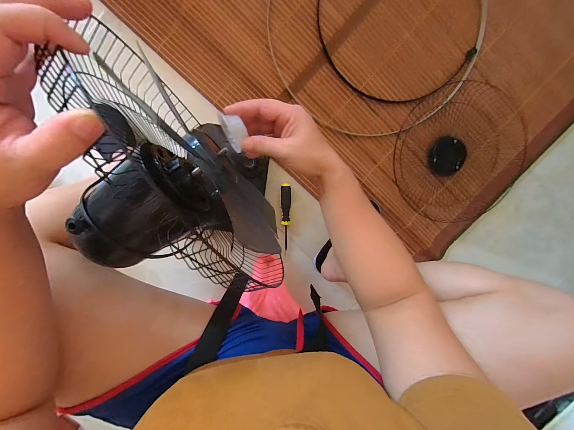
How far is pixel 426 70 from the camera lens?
63.5 cm

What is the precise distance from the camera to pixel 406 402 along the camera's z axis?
8.15 inches

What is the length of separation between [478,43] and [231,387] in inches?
34.97

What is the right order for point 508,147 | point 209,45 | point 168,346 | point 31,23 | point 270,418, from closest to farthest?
point 31,23 → point 270,418 → point 168,346 → point 209,45 → point 508,147

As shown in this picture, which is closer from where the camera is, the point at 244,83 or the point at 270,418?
the point at 270,418

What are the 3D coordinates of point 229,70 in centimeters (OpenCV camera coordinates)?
(-14.0, -35.3, 61.1)

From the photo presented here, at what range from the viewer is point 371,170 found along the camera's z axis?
661mm

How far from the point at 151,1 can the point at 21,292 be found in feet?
2.239

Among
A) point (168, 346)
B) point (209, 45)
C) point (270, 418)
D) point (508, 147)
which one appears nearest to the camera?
point (270, 418)

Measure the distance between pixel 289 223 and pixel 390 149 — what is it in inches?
12.78

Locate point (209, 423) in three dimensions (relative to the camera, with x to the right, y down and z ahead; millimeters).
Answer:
(-57, 153, 183)

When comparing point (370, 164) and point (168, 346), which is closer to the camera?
point (168, 346)

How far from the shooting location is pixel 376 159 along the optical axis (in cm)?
66.2

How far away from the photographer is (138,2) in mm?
574

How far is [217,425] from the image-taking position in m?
0.183

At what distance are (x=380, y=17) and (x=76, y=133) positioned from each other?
737 millimetres

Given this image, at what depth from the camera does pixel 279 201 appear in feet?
2.149

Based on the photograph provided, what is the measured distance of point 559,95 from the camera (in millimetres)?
706

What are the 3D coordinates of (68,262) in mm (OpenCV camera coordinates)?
(-256, 56, 293)

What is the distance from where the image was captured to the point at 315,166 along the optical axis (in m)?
0.294

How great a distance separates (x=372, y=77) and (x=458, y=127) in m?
0.266

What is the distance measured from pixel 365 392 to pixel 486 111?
0.762 meters
